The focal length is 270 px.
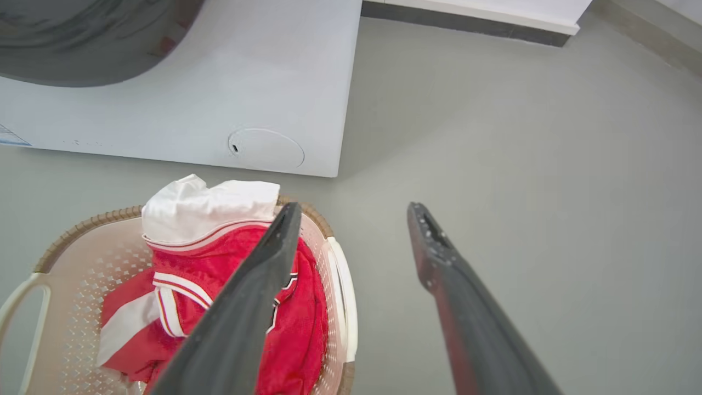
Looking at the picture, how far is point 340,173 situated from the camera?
1.704 feet

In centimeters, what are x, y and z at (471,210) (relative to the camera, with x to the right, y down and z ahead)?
(23.4, 3.0, 51.0)

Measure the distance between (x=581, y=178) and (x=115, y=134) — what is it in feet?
2.893

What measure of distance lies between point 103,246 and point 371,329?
1.146 feet

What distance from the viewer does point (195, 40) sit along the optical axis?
0.843 ft

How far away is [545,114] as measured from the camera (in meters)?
0.662

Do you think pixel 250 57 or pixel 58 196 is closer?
pixel 250 57

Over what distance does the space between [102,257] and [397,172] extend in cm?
46.2

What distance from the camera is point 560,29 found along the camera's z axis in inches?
29.22

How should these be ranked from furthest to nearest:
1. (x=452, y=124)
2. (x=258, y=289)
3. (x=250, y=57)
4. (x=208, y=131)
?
1. (x=452, y=124)
2. (x=208, y=131)
3. (x=250, y=57)
4. (x=258, y=289)

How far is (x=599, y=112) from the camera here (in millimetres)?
688

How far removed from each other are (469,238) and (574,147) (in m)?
0.394

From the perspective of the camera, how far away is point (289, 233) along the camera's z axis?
0.093 metres

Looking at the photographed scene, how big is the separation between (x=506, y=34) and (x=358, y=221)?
0.762 metres

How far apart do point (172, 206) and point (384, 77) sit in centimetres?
56.3

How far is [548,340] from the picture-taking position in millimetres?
397

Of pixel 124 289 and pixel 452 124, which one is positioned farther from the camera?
pixel 452 124

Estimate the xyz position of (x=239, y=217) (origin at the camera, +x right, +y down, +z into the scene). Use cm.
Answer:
(-12.9, 2.7, 31.8)

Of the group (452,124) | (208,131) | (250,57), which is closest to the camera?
(250,57)

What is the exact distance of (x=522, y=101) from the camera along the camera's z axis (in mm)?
678

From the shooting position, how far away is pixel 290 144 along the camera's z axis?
0.397 m

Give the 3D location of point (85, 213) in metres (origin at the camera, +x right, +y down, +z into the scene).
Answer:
(-0.429, 0.032, 0.425)

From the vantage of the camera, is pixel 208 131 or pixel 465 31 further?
pixel 465 31
